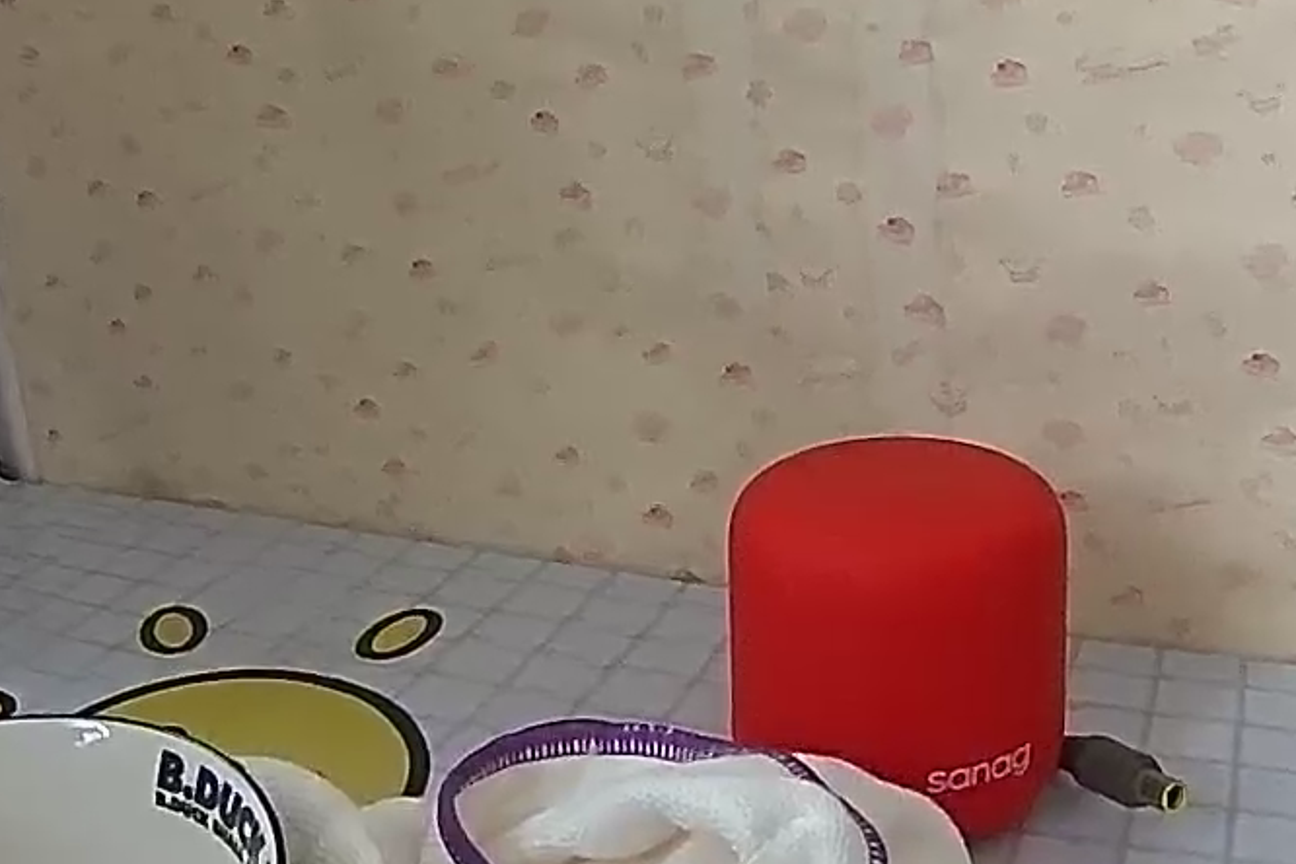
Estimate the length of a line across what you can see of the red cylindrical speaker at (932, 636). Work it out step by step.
Physical size ≈ 7.5 cm
Edges: (730, 636), (1065, 636)
Size in the image = 1065 − 730 = 335 px
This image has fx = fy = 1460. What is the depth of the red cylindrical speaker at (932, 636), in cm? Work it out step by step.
Distance = focal length × physical size ÷ size in the image = 1460 × 7.5 ÷ 335 = 32.7 cm
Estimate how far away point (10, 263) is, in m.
0.526
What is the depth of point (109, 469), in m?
0.552
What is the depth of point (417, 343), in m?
0.475
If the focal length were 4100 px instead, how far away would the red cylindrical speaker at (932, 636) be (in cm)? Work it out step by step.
Distance = focal length × physical size ÷ size in the image = 4100 × 7.5 ÷ 335 = 91.8 cm
